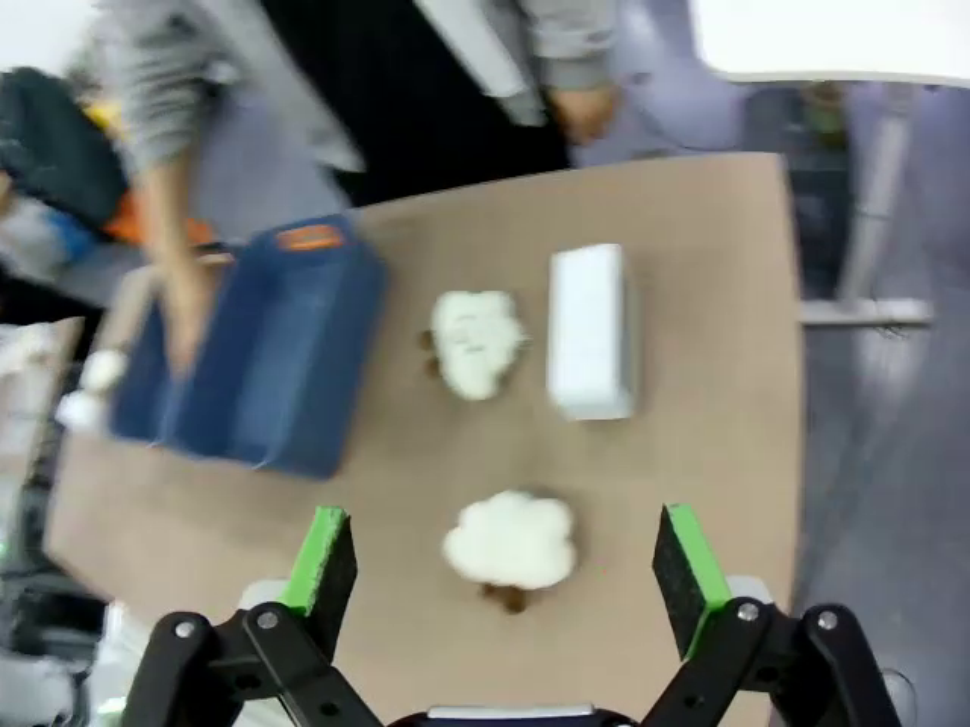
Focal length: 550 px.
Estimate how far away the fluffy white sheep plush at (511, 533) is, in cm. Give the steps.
Real size ≈ 7.4 cm
Edge pixels: (504, 585), (518, 491)
Size in the image = √((518 − 504)² + (585 − 491)²) = 95 px
Distance from the camera = focal length × real size ÷ size in the image = 550 × 7.4 ÷ 95 = 42.8 cm
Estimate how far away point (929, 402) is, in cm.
94.0
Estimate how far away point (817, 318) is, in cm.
108.6
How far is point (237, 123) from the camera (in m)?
3.077
